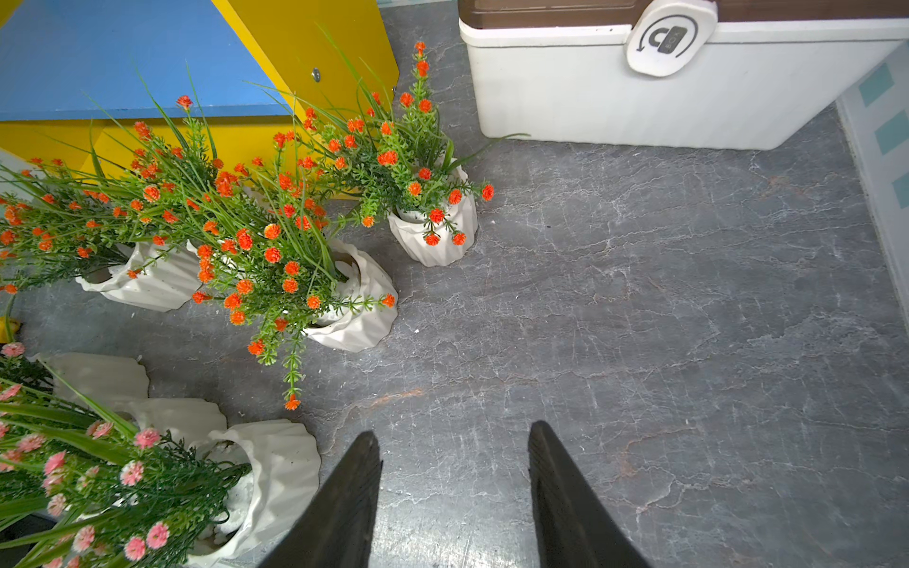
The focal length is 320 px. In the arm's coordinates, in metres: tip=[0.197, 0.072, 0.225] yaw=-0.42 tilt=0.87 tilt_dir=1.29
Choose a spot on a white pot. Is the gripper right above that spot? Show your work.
White pot: at (165, 285)
Where the gripper would land: (487, 430)
Error right in the image ≈ -0.360 m
Error up in the image ≈ 0.139 m
Image right, in the arm's axes = (cos(yaw), sin(yaw)) = (cos(-0.42), sin(-0.42)) = (0.913, -0.408)
Image up, in the arm's axes = (-sin(yaw), cos(yaw)) = (0.408, 0.913)
Move = error right × image right + error up × image up = -0.360 × (0.913, -0.408) + 0.139 × (0.408, 0.913) = (-0.272, 0.274) m
Goal = tip + move = (0.197, 0.072) + (-0.272, 0.274) = (-0.075, 0.346) m
Length of the move = √((-0.272)² + 0.274²) = 0.386 m
Lined up (within 0.02 m)? 0.386 ≥ 0.02, so no
